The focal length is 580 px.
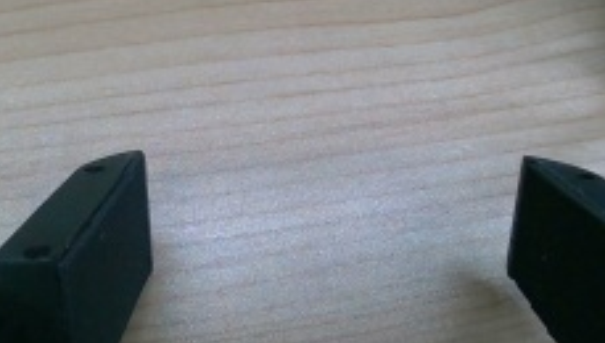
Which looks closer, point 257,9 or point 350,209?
point 350,209

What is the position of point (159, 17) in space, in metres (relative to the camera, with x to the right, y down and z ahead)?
(-0.035, -0.038, 0.139)

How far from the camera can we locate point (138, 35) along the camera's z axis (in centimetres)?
13.5

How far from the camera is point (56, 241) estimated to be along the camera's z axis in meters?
0.066

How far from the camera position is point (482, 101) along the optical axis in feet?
0.450

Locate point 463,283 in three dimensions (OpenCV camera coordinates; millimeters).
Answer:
(32, 22, 115)

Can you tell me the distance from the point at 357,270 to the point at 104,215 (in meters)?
0.056

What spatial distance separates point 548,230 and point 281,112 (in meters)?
0.064

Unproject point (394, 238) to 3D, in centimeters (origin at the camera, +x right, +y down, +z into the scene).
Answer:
(1.9, 1.4, 11.8)

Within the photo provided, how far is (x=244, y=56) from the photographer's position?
13.6 cm

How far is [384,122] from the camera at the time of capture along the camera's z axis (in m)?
0.131

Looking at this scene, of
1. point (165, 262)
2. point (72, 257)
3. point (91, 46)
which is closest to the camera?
point (72, 257)

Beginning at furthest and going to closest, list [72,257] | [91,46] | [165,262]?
[91,46]
[165,262]
[72,257]

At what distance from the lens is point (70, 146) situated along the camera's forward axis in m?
0.120

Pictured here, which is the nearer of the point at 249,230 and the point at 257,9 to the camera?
the point at 249,230

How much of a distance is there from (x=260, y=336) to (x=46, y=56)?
0.264 ft

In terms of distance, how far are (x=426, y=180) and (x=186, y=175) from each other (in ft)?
0.169

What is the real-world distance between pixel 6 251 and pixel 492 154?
102 mm

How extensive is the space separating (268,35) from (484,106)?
54 millimetres

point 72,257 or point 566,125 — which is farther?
point 566,125

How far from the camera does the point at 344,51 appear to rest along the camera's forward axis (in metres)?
0.140

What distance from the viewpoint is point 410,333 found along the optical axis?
110mm

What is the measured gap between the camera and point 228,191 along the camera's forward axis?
11.9 cm
